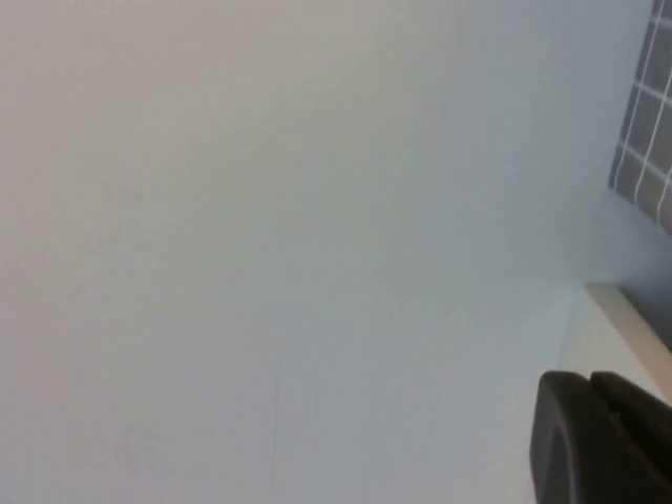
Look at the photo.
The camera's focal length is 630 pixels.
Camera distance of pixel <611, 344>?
20.7 inches
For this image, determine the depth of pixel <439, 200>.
21.4 inches
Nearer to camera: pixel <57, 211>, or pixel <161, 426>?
pixel <57, 211>
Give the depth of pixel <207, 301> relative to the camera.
21.8 inches
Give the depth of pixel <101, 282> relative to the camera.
21.1 inches
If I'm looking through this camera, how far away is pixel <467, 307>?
23.1 inches
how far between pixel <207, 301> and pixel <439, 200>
8.6 inches
